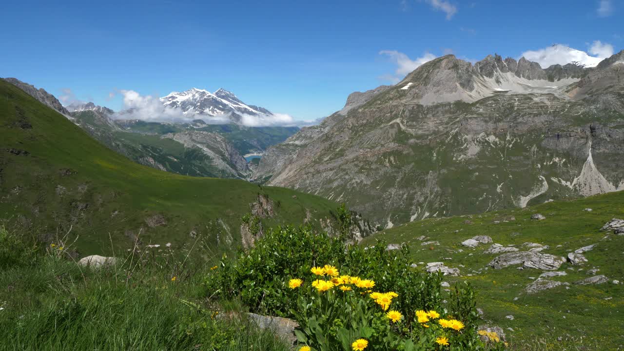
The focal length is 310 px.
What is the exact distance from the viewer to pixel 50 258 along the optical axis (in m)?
7.94

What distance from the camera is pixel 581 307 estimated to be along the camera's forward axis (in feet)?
117

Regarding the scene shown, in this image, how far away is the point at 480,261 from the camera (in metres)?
63.9

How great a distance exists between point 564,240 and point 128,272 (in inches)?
3508

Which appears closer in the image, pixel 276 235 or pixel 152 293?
pixel 152 293

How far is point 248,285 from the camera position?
24.9 feet

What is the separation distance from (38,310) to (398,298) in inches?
248

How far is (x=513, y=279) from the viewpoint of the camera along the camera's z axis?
49500mm

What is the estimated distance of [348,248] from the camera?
9.09 metres

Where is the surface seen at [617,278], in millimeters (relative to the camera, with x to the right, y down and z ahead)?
(42407, 14293, 42500)

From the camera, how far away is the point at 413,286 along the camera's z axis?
705cm

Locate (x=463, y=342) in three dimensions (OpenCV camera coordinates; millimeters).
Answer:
(2629, 2908, 5324)

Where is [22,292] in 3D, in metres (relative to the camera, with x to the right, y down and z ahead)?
(-5.37, 2.17, 5.70)

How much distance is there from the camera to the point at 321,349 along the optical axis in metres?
4.45

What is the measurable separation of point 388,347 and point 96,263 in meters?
8.55

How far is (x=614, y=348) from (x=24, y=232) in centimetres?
3783

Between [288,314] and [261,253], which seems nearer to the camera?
[288,314]

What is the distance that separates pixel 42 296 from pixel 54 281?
1300 mm

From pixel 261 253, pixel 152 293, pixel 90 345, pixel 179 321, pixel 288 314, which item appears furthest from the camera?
pixel 261 253

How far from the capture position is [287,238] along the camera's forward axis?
962 cm

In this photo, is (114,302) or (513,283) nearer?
(114,302)

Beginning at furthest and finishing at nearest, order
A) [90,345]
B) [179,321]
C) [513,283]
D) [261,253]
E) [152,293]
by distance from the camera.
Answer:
[513,283] → [261,253] → [152,293] → [179,321] → [90,345]

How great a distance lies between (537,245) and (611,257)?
1632 centimetres
